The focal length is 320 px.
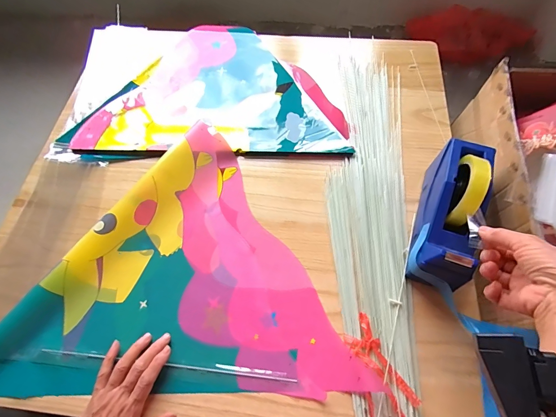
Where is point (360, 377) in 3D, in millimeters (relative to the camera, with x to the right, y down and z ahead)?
(106, 216, 410)

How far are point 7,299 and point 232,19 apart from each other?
160.8 cm

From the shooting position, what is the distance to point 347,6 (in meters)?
1.678

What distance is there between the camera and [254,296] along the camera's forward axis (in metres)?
0.473

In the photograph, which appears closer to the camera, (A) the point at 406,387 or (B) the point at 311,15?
(A) the point at 406,387

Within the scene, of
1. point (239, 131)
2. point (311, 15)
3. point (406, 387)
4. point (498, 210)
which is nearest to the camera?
point (406, 387)

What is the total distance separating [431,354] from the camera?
1.378 ft

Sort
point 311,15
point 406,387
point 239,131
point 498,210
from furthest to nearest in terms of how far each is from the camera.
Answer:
point 311,15
point 239,131
point 498,210
point 406,387

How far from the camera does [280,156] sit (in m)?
0.596

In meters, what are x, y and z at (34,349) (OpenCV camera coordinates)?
(-0.347, 0.201, 0.456)

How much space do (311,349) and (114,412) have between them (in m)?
0.255

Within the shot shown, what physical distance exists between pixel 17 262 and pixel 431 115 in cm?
77.6

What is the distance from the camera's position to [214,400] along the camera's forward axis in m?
0.421

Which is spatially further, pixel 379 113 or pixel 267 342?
pixel 379 113

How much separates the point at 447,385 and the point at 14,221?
2.310 ft

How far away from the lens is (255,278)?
48.5 centimetres

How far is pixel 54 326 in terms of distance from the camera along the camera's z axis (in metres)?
0.462

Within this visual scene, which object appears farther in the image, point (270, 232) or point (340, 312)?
point (270, 232)

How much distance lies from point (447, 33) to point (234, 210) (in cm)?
126.3

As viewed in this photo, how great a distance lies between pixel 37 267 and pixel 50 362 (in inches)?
6.05

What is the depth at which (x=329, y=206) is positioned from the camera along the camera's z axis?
1.754 ft

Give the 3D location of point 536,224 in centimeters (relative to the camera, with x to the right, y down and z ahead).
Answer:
(32.2, 2.0, 39.9)

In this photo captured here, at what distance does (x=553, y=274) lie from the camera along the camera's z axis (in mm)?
275
